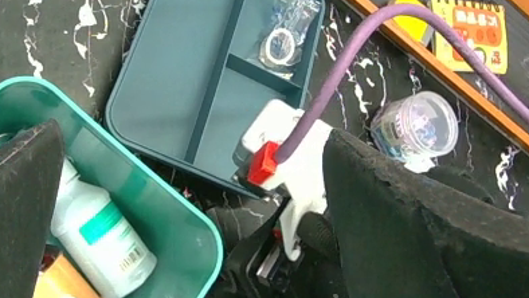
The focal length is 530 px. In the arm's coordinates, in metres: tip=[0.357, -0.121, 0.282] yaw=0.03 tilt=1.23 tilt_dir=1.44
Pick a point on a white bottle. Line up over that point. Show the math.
White bottle: at (90, 226)
Where the gripper would land: (45, 206)
Offset right in the picture ≈ 0.024 m
Offset up in the picture ≈ -0.015 m
Picture right, in the arm's axes = (cos(yaw), sin(yaw)) = (cos(0.03), sin(0.03)) = (1.000, 0.030)
Picture up, in the arm's axes = (-sin(yaw), cos(yaw)) = (-0.030, 1.000)
Move = offset right × picture right + offset up × picture up = 0.024 × (1.000, 0.030) + (-0.015) × (-0.030, 1.000) = (0.024, -0.014) m
Target = tip + move = (0.357, -0.121) + (0.024, -0.014) = (0.381, -0.135) m
Length of the move = √(0.024² + (-0.014)²) = 0.028 m
Lined up already (within 0.02 m)? 0.028 ≥ 0.02, so no
